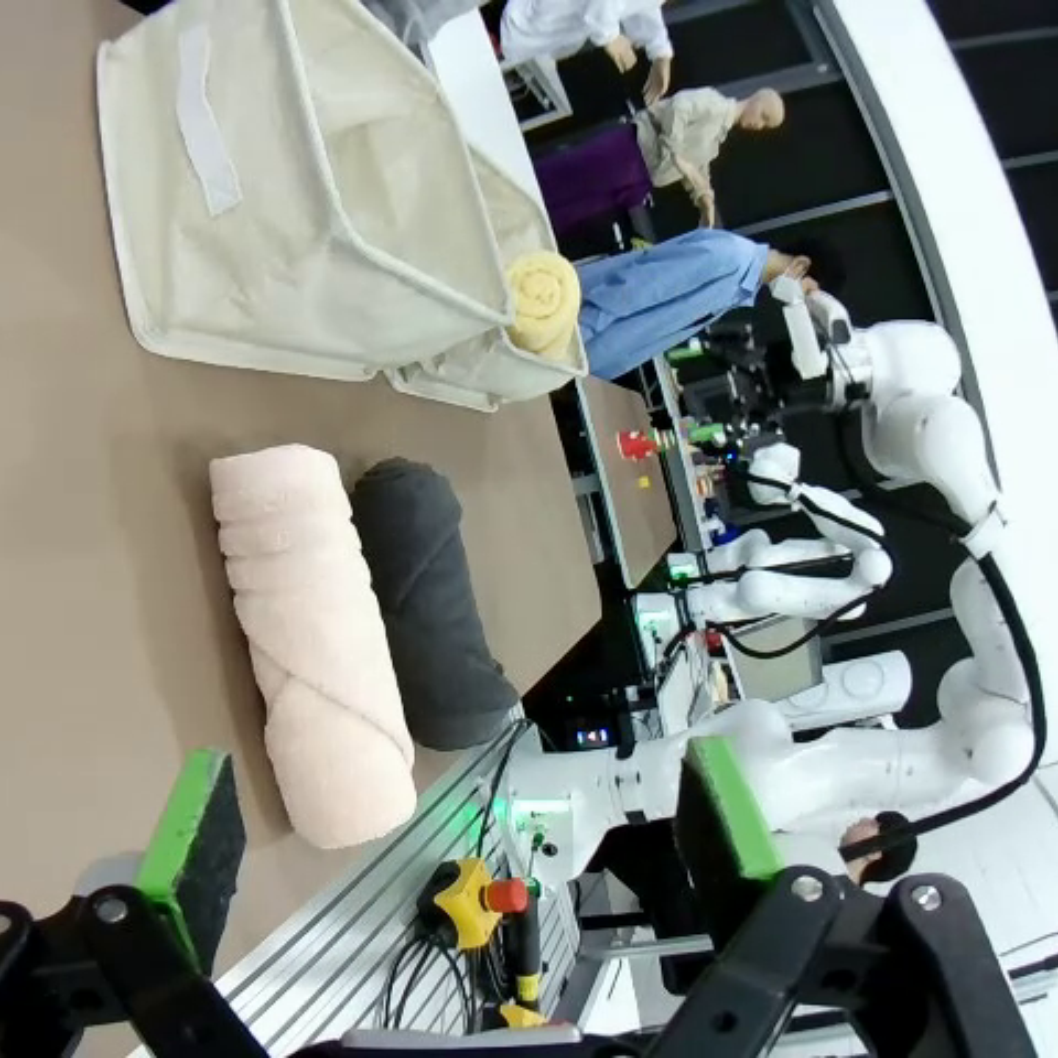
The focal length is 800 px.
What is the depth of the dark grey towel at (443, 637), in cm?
56.0
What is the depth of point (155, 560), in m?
0.38
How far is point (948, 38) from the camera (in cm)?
305.7
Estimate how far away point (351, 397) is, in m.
0.62
